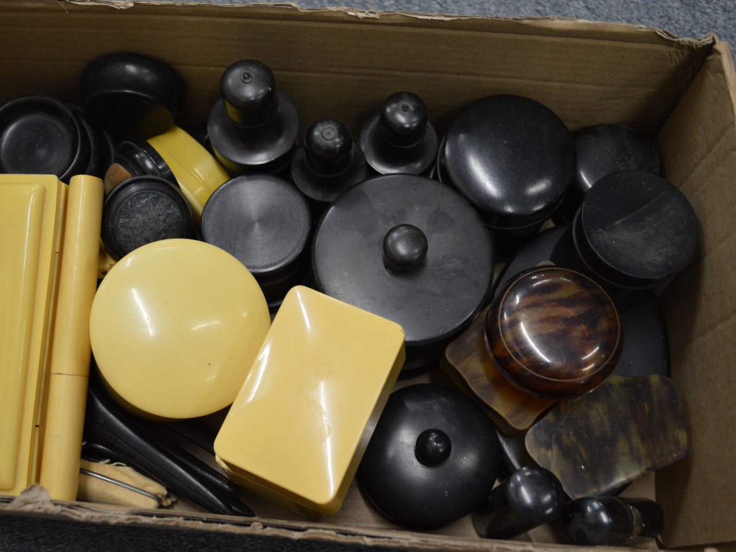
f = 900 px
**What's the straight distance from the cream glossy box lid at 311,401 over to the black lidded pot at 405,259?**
~88 mm

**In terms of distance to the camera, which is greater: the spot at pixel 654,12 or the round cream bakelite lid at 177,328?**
The spot at pixel 654,12

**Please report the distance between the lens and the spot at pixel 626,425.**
~501 mm

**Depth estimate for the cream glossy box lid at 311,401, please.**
~447 mm

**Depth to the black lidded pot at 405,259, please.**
~464 mm

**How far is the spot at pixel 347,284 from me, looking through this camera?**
~495 mm

